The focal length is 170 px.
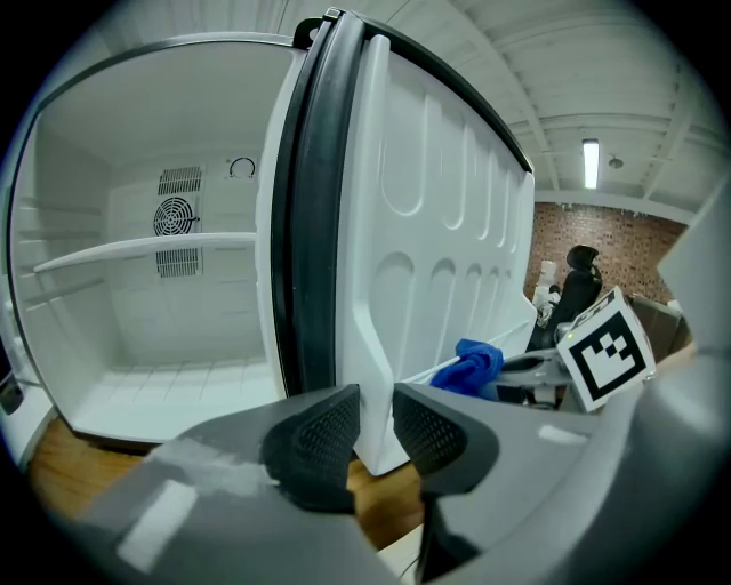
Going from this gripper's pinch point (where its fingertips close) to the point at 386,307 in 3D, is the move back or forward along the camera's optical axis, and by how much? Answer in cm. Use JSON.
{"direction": "forward", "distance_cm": 3.0}

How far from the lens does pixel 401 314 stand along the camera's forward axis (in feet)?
0.493

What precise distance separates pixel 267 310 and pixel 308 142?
0.126 m

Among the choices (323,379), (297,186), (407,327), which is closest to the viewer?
(297,186)

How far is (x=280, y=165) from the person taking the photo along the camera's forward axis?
0.078 meters

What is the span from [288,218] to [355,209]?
39 mm

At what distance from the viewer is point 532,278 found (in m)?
2.415

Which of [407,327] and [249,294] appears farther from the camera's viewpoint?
[249,294]

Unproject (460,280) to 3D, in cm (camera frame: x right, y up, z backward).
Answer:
(10.0, 1.9, -18.2)

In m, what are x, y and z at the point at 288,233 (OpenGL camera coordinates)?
(-0.048, 0.036, -0.090)

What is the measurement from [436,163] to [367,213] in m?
0.099

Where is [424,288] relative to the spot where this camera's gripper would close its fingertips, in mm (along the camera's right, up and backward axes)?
(40, 61, -46)

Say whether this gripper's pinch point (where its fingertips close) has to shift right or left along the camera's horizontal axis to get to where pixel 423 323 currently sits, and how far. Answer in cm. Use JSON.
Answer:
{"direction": "right", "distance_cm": 4.3}

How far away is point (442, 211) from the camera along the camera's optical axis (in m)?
0.143

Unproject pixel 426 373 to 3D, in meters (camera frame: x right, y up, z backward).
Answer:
(0.062, -0.088, -0.184)

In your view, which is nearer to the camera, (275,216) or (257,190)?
(275,216)

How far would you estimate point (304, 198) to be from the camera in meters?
0.084

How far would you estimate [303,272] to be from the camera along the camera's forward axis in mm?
95

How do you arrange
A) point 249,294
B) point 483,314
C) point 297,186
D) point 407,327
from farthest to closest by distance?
point 249,294 → point 483,314 → point 407,327 → point 297,186

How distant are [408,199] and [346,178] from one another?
0.054 m

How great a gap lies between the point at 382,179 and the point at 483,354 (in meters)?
0.203

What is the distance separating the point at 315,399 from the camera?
83 mm

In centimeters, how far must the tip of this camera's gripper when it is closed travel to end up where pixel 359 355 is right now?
2.5

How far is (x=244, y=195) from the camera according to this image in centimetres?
24.1

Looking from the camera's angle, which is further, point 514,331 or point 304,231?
point 514,331

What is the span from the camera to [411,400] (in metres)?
0.088

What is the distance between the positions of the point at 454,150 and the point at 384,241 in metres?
0.130
